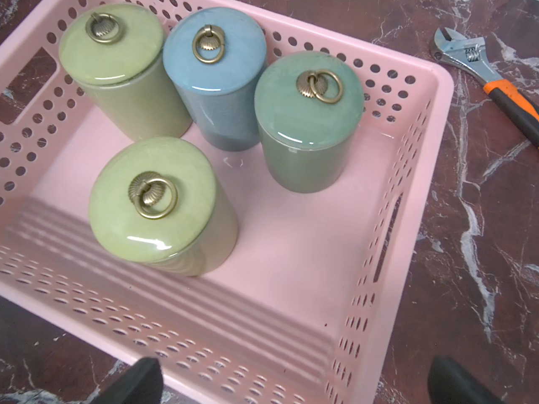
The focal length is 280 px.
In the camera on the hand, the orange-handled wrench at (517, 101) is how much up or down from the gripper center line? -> Moving 5.1 cm up aligns it.
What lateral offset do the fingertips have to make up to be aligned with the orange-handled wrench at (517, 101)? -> It comes to 22.8 cm to the right.
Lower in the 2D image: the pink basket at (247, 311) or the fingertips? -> In the 2D image, the fingertips appear lower than the pink basket at (247, 311).
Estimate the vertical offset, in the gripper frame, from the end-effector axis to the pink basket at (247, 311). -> The gripper should go 9.1 cm down.
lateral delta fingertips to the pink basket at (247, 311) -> From here, 4.1 cm to the left.
